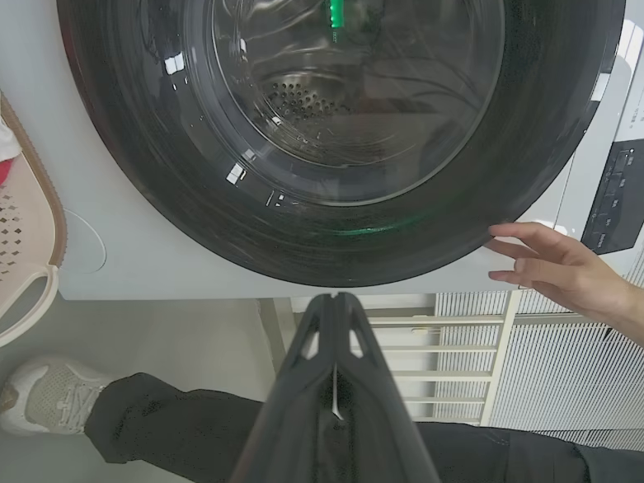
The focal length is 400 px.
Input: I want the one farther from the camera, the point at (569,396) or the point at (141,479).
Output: the point at (569,396)
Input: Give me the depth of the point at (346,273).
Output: around 0.495 metres
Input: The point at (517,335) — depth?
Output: around 1.654 metres
